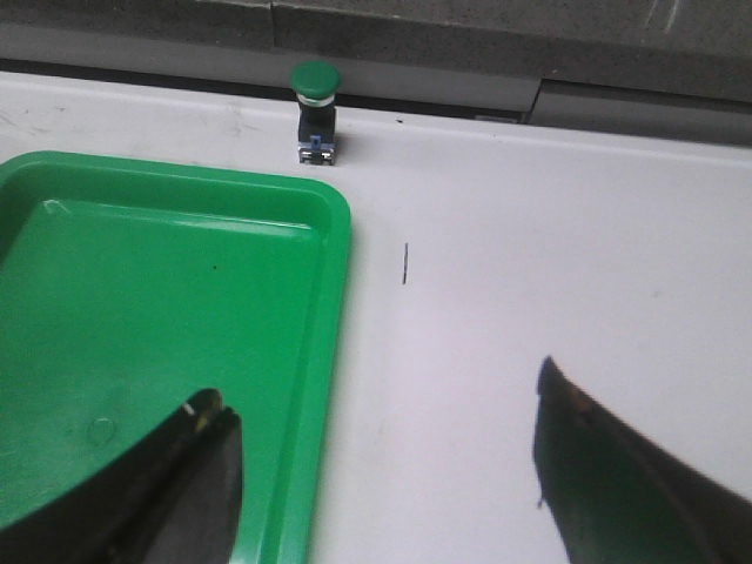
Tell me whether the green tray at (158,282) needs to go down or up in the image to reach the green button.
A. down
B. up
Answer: B. up
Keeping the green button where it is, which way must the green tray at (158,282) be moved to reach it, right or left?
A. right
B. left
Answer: A. right
